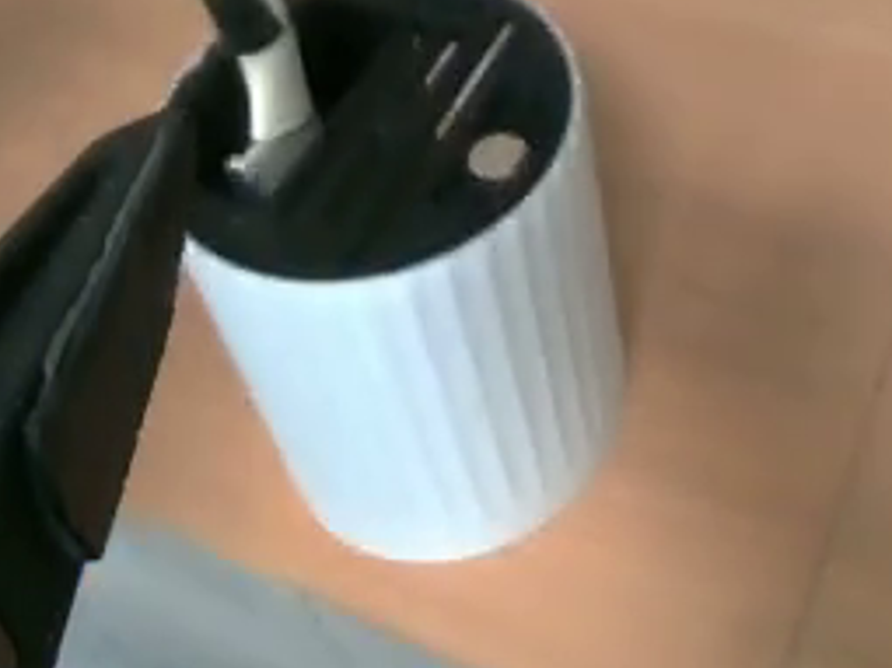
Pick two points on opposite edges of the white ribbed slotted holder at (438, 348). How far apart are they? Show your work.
Physical span ≈ 14.2 cm
Opposite edges: (270, 433), (607, 264)
Span in pixels = √((607 − 270)² + (433 − 264)²) = 377 px
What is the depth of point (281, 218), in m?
0.361
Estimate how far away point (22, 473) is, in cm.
8.0
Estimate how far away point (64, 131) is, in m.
0.708
